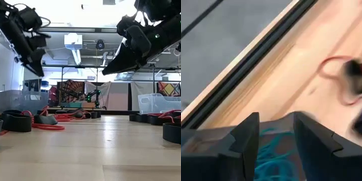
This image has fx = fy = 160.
whats the distance to the grey basket at (272, 151) from the gripper fingers
Answer: That's about 14.0 cm.
